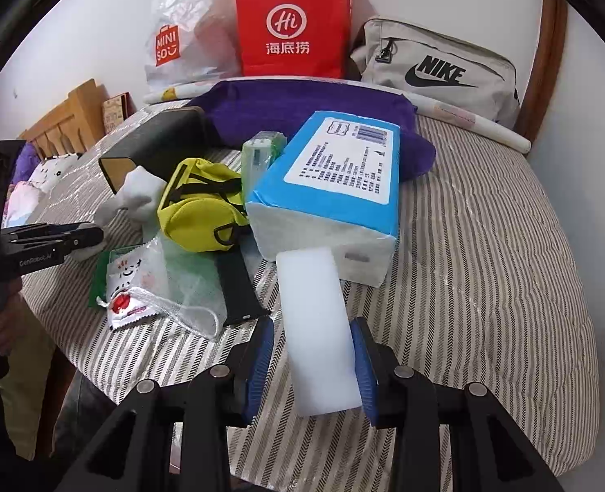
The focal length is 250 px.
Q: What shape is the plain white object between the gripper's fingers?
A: A long rectangular block
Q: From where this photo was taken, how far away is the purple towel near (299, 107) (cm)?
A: ~36.8 cm
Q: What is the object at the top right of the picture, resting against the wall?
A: It is a light grey Nike bag with a black swoosh logo.
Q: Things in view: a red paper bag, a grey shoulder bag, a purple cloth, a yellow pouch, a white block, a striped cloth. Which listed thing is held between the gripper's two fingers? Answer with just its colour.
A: White
